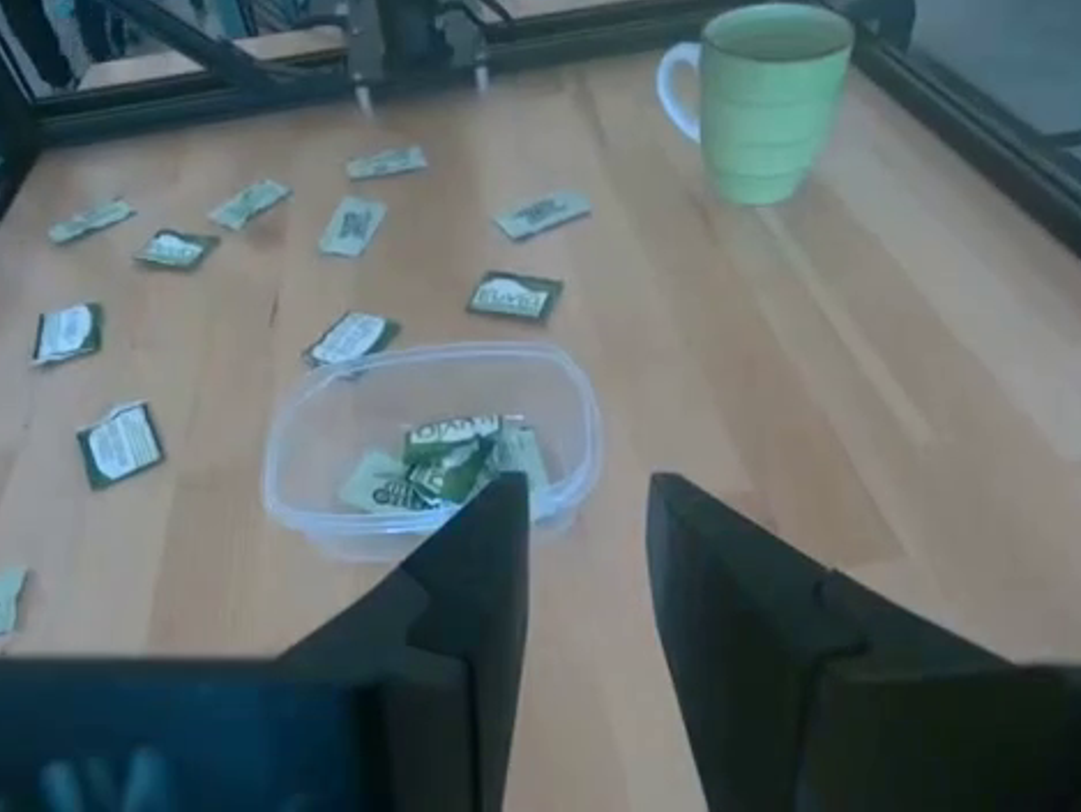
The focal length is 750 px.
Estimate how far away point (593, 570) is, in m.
0.325
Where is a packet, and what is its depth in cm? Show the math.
Position in the image: (125, 439)
Edges: (84, 458), (155, 430)
Apparent span = sqrt((155 - 84)**2 + (458 - 430)**2) = 76 px
Physical span ~ 3.9 cm
Distance from the camera = focal length * physical span / apparent span = 750 * 3.9 / 76 = 38.5 cm
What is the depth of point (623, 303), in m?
0.446
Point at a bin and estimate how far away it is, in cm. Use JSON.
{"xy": [298, 471], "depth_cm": 35.1}
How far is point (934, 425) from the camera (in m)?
0.362
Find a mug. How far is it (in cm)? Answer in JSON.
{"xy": [773, 98], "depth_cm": 43.6}
